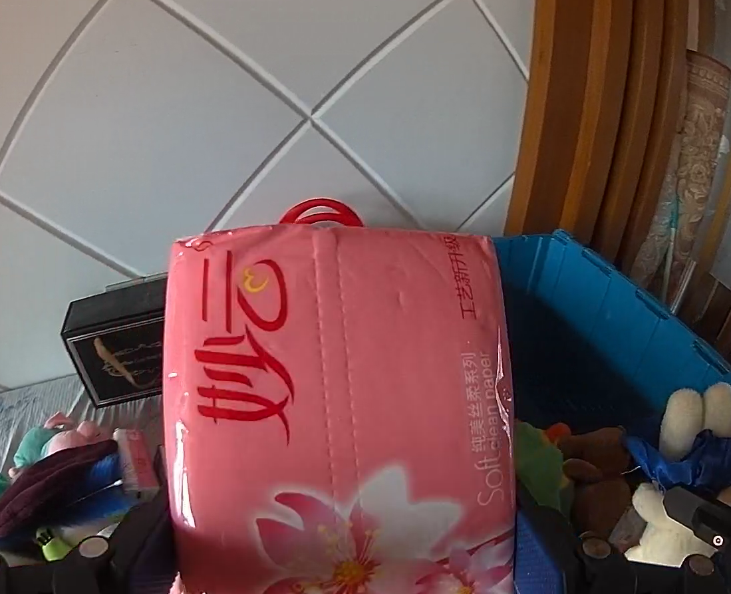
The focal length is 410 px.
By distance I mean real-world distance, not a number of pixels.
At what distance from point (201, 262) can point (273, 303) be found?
0.066ft

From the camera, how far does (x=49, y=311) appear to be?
0.63 meters

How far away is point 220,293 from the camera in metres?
0.09

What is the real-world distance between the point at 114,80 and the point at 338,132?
40.2cm

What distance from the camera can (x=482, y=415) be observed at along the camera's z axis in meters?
0.09

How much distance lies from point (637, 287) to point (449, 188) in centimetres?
43.9

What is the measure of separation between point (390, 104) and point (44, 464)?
0.82m

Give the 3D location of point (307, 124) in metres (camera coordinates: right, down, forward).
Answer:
(-0.097, -0.308, 0.672)

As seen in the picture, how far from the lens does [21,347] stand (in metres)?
0.63

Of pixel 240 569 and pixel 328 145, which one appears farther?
pixel 328 145

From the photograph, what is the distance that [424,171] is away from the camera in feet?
2.57

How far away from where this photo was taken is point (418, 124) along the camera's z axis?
0.73 m

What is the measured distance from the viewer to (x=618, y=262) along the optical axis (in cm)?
97.4

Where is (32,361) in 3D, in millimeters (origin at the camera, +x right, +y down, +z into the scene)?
(-715, 112, 656)

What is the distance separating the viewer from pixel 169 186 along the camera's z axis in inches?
24.96

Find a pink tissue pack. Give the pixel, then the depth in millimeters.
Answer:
(340, 457), 84 millimeters

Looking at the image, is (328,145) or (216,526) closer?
(216,526)
